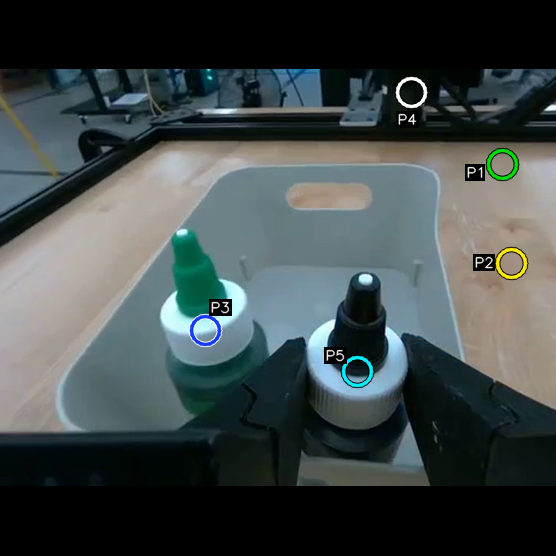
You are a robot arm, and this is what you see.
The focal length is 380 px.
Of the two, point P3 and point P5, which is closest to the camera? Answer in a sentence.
Looking at point P3 and point P5, what sits nearer the lens is point P5.
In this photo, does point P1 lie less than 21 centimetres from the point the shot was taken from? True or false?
False.
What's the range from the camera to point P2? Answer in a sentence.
From the viewpoint of this photo, point P2 is 26.8 centimetres away.
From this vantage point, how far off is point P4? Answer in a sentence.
Along the camera's viewing axis, point P4 is 47.5 centimetres out.
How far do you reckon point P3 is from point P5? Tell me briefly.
Straight-line distance, point P3 to point P5: 4.8 centimetres.
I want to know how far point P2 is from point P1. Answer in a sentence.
The Euclidean distance from point P2 to point P1 measures 20.0 centimetres.
